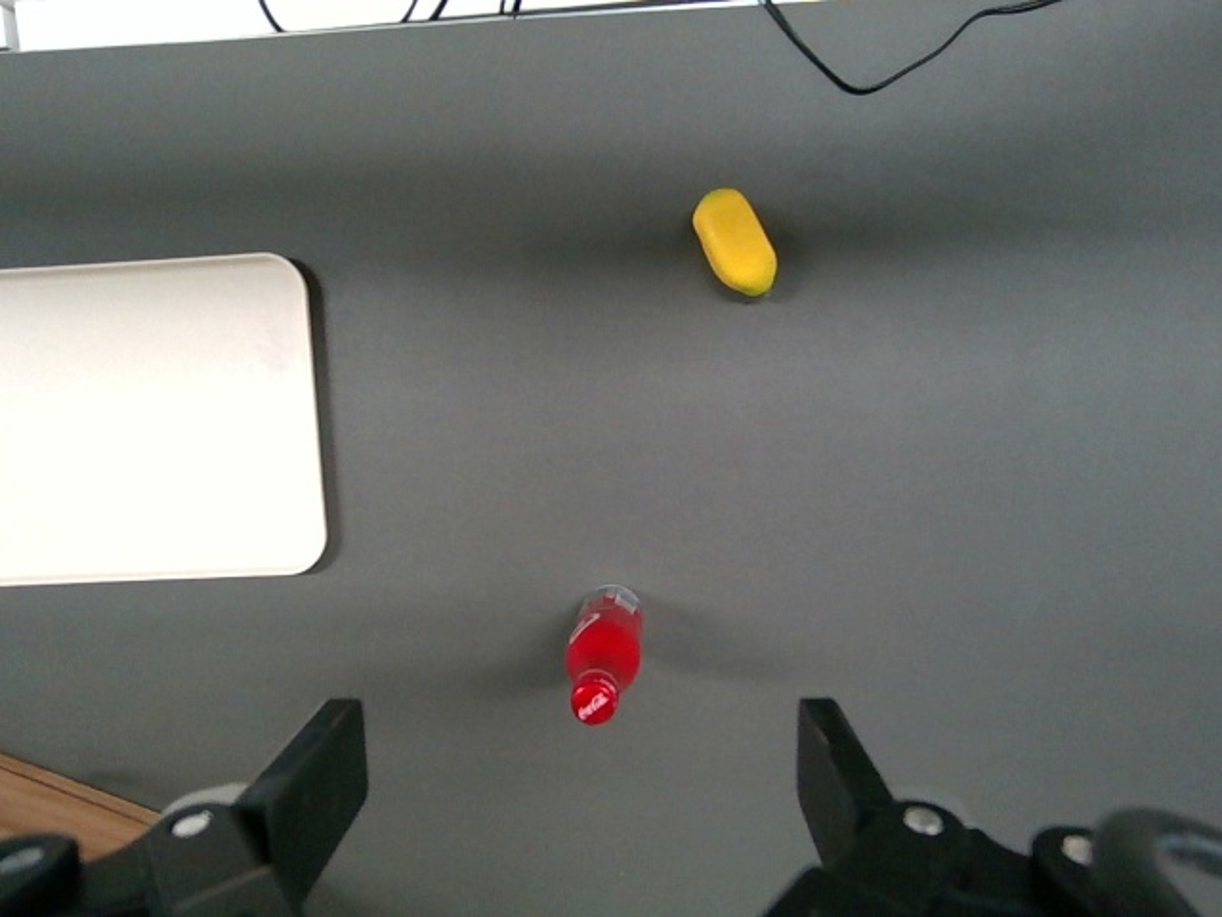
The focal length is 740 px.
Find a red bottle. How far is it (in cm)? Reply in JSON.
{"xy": [604, 644], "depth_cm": 48.8}
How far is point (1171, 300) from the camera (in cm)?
58.2
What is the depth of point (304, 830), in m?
0.116
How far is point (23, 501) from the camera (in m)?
0.627
